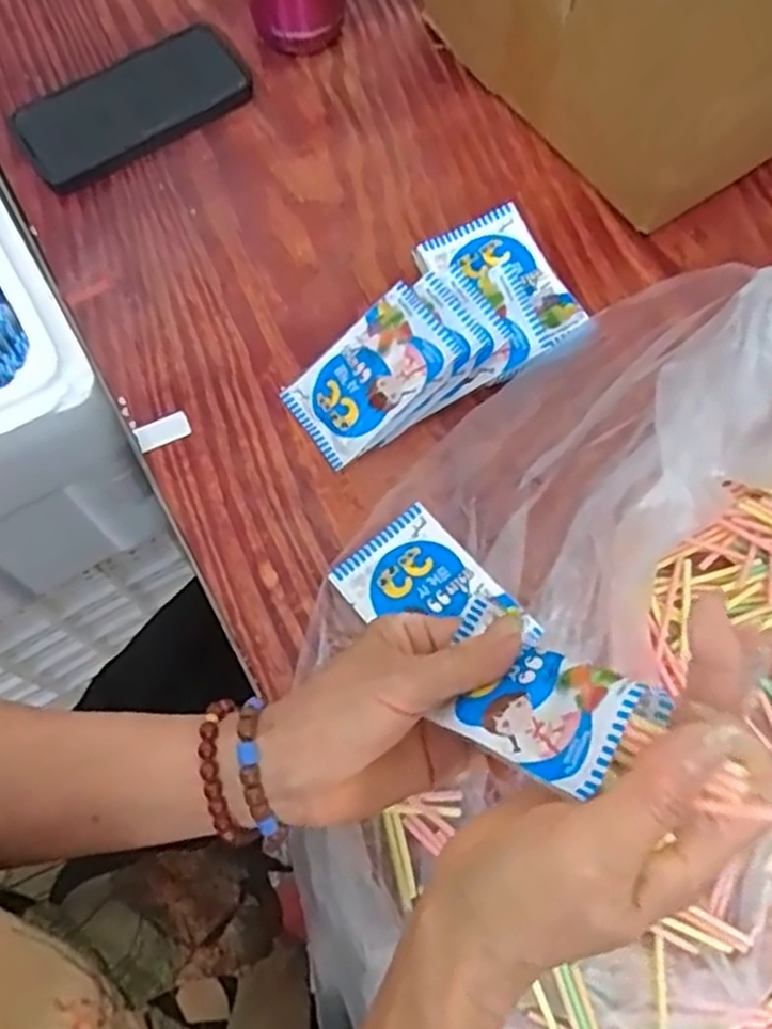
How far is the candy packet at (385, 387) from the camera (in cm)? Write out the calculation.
Edge pixels: (309, 437), (437, 318)
True size across the view ≈ 10.6 cm
Size in pixels = √((437 − 309)² + (437 − 318)²) = 175 px
Focal length ≈ 790 px
Depth = focal length × true size ÷ size in pixels = 790 × 10.6 ÷ 175 = 47.9 cm
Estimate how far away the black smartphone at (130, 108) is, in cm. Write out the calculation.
Edge pixels: (28, 157), (240, 57)
True size across the view ≈ 16.9 cm
Size in pixels = √((240 − 28)² + (157 − 57)²) = 234 px
Depth = focal length × true size ÷ size in pixels = 790 × 16.9 ÷ 234 = 57.1 cm
